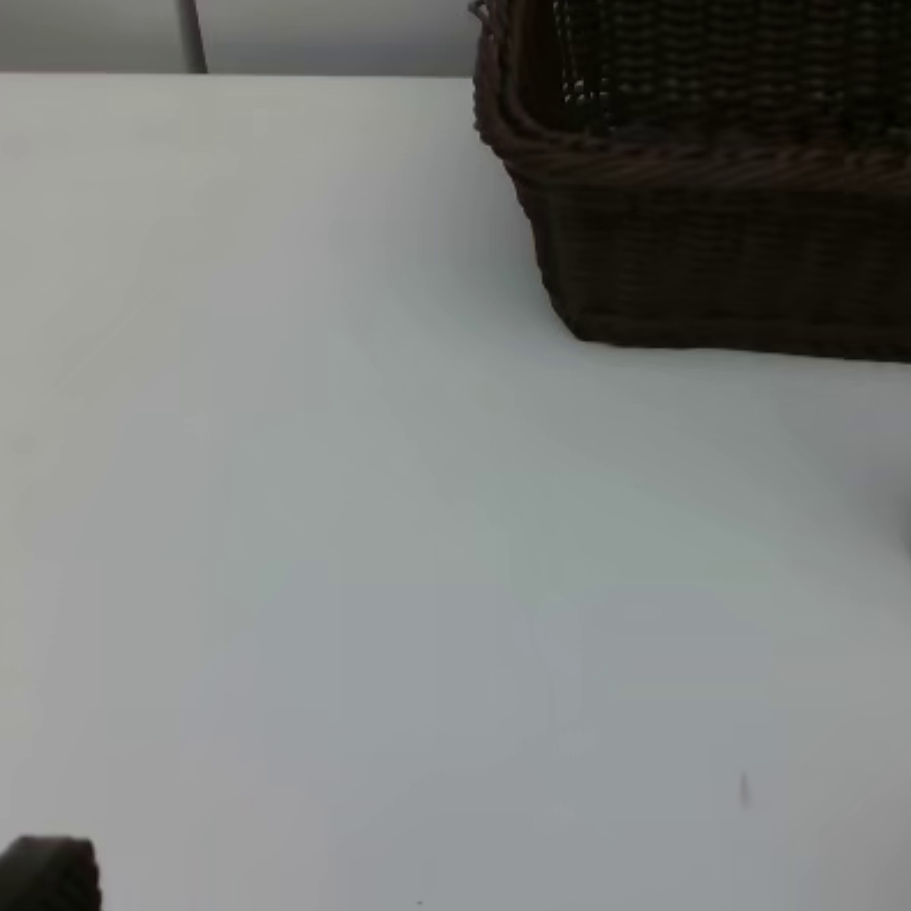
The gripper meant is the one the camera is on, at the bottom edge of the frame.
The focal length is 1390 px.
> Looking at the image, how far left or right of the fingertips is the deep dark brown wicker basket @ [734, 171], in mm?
It's 80 mm right.
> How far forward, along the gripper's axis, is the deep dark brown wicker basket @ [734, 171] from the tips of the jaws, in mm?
Approximately 372 mm.
